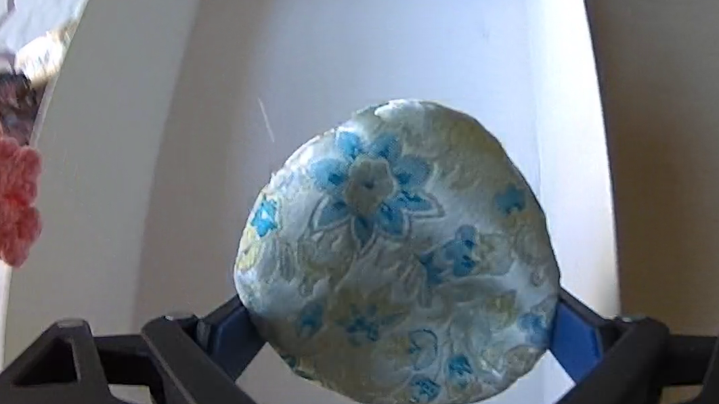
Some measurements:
the round blue floral cushion grip opening (centimeters): 7.2
